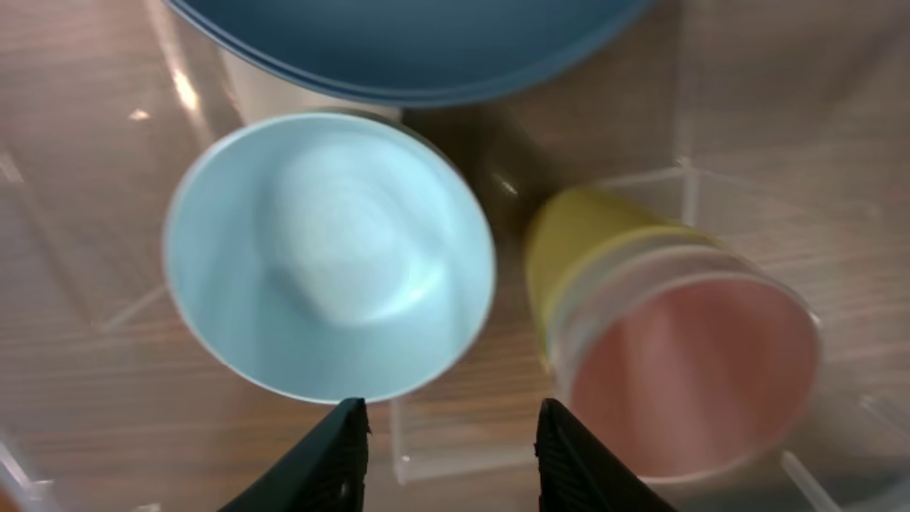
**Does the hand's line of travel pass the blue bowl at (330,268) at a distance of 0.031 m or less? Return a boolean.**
False

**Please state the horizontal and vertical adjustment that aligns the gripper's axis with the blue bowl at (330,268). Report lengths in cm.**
Left: 6.5 cm, down: 4.0 cm

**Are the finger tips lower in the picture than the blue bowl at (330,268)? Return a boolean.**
True

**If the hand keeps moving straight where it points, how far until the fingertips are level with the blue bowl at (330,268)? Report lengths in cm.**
14.5 cm

